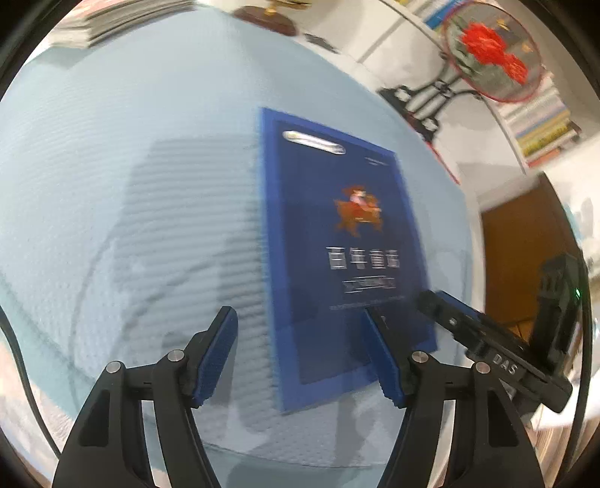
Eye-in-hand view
[INFO] the light blue cloth near (131, 169)/the dark blue book near (337, 244) farther from lens: The dark blue book
